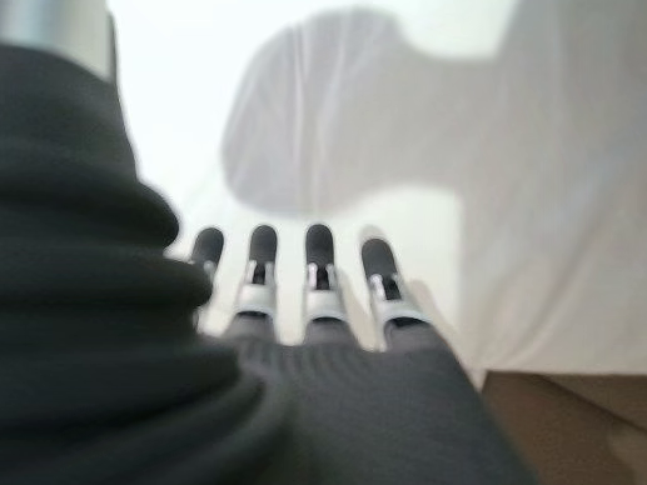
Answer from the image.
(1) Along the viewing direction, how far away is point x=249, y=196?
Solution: 0.25m
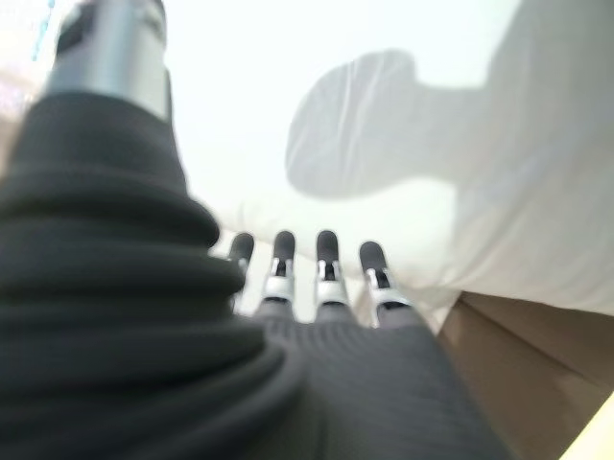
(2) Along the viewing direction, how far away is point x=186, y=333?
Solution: 0.05m
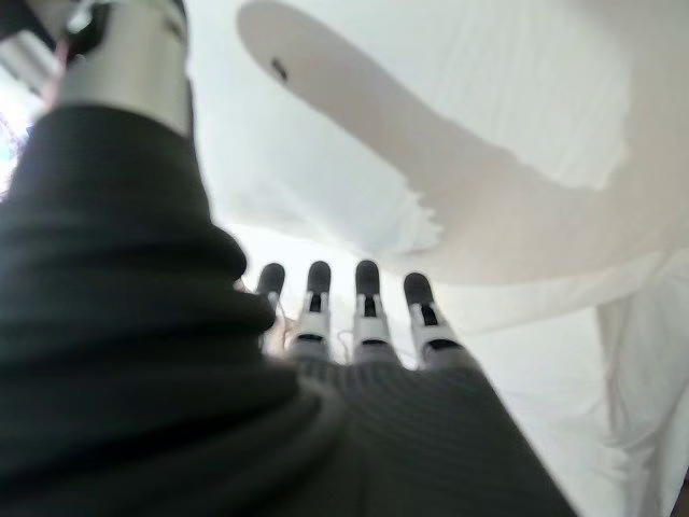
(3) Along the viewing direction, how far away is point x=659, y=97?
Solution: 0.20m
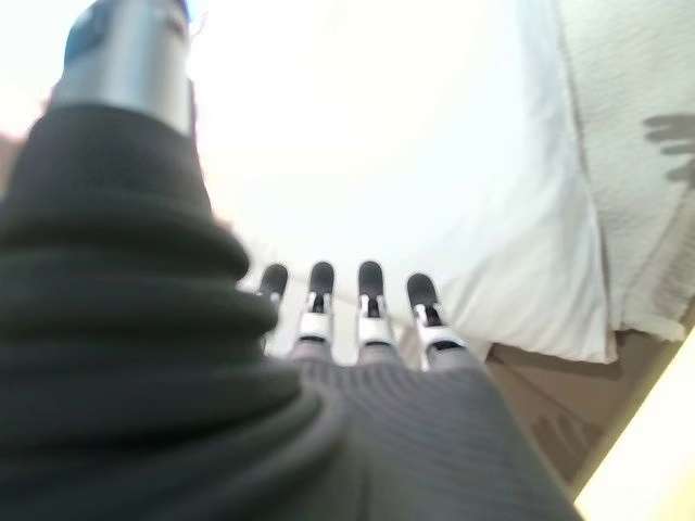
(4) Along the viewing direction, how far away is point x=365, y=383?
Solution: 0.08m
